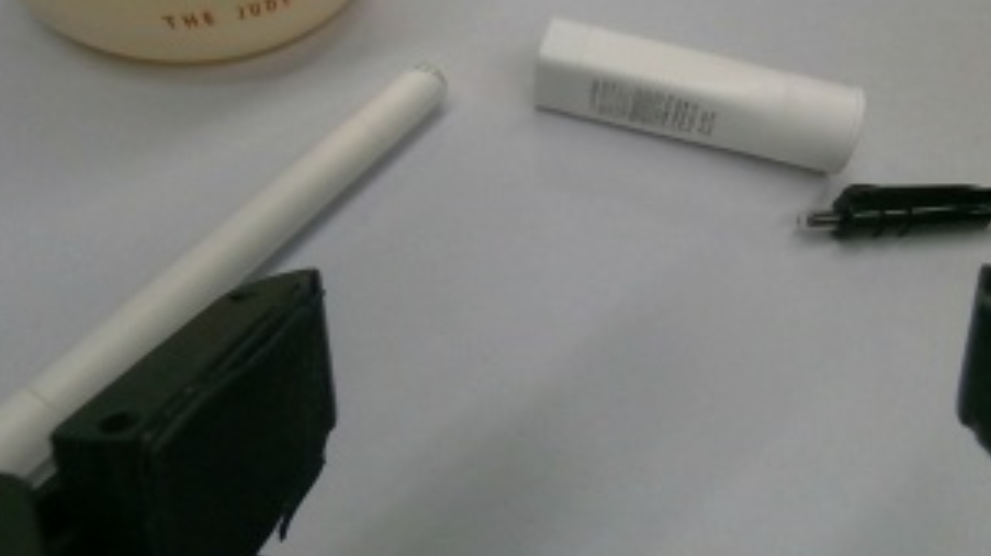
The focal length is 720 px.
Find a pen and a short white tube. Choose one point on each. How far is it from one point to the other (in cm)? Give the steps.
Pen: at (877, 212), depth ≈ 18.8 cm
Short white tube: at (633, 83), depth ≈ 19.2 cm
Gap across the image ≈ 7.3 cm
Depth gap = 19.2 - 18.8 = 0.4 cm
Straight-line distance = sqrt(gap across the image^2 + depth gap^2) = sqrt(7.3^2 + 0.4^2) = 7.3 cm
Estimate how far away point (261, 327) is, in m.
0.077
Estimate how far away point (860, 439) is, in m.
0.162
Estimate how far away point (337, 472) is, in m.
0.144
